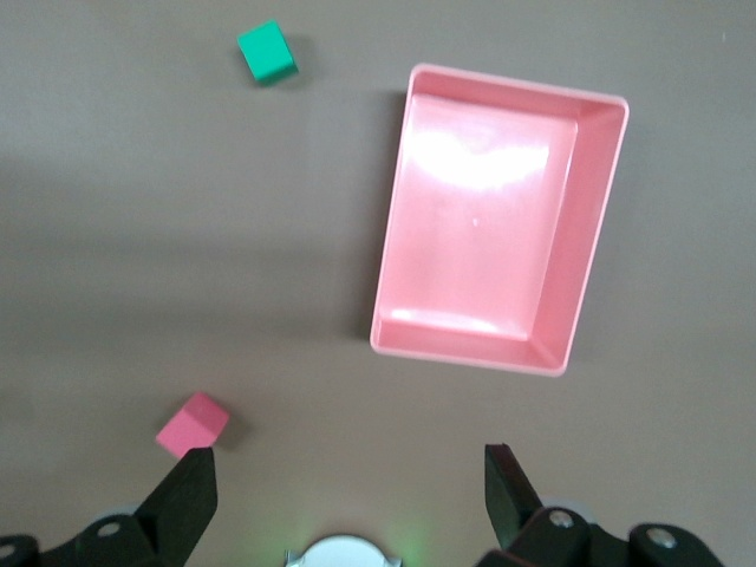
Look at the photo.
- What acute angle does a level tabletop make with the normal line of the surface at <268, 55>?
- Around 88°
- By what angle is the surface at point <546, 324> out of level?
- Around 85°
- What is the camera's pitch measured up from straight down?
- Around 13°
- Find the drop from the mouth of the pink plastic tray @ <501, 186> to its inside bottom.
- Around 0.092 m
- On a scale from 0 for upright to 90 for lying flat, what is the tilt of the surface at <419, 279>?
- Around 89°
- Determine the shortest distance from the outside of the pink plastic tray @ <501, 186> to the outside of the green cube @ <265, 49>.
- Around 0.133 m
